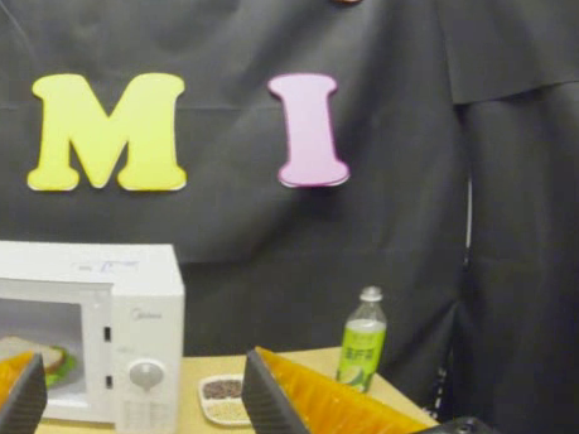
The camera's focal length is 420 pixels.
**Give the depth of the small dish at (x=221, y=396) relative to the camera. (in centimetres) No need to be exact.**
56 cm

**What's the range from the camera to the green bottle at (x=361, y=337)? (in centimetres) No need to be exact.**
58 cm

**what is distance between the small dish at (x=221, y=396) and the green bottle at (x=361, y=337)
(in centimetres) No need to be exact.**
23 cm

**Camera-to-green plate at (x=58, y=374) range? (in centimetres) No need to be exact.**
47 cm

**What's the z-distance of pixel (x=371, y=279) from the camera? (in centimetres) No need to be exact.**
96 cm

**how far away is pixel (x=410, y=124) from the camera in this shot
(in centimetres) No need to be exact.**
98 cm

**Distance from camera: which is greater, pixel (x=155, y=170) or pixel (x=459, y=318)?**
pixel (x=459, y=318)

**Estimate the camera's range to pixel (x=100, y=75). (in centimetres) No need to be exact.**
78 cm

